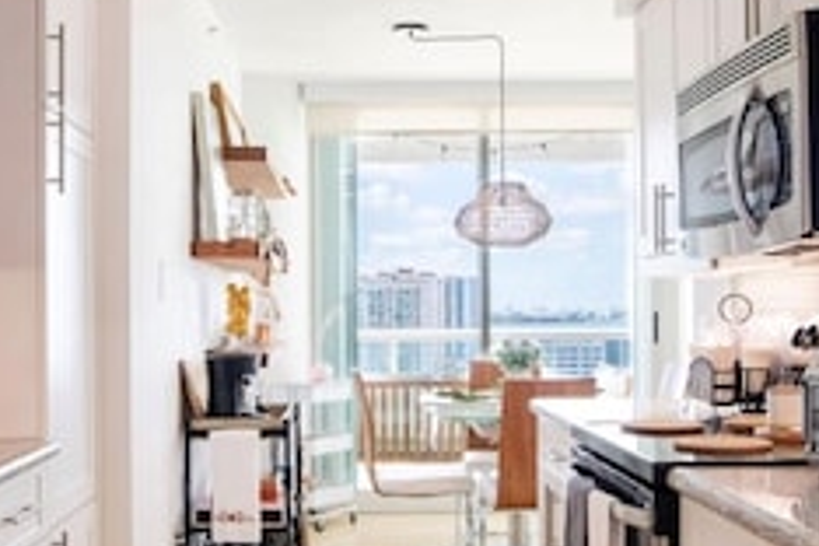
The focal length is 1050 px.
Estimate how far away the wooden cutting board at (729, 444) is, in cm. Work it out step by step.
Edges: (673, 444), (773, 444)
Actual size ≈ 20.9 cm
Apparent size = 773 − 673 = 100 px
Depth = focal length × actual size ÷ apparent size = 1050 × 20.9 ÷ 100 = 219.4 cm
